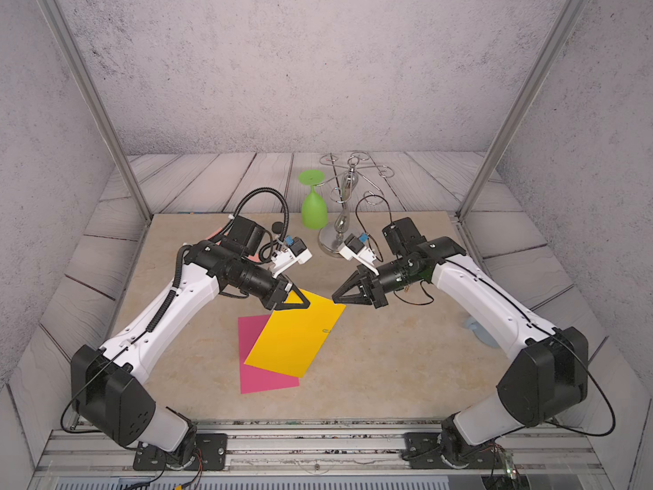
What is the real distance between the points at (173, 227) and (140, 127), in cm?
36.2
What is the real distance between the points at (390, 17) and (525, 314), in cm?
71.9
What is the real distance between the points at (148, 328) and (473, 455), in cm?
69.3
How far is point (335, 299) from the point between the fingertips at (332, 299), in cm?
0.8
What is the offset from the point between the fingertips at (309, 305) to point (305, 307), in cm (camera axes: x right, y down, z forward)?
-0.7, 0.3, -0.6
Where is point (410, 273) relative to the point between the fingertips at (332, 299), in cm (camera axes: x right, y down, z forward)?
13.3, -6.5, -8.7
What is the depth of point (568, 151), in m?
0.804
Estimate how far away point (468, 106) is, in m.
0.962
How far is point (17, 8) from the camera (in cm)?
68.3
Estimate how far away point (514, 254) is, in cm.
100.2
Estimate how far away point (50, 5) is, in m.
0.751
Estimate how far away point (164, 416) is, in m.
0.565
